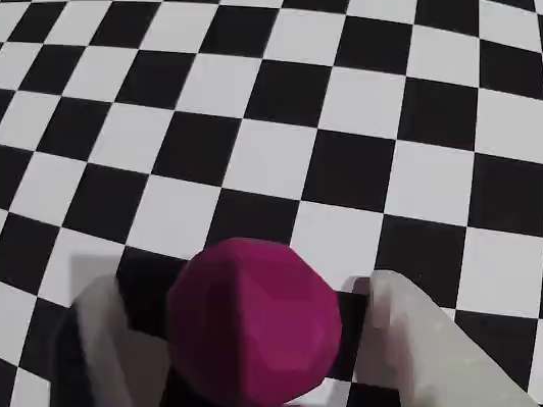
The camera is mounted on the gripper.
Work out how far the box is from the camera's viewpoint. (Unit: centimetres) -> This photo doesn't show any box.
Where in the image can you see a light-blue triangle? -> No light-blue triangle in view, so I can't say.
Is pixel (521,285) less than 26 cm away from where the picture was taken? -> Yes
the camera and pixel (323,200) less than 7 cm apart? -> No
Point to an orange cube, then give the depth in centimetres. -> No orange cube in view, so I can't say.
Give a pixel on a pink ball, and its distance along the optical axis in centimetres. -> (253,326), 9.1 cm
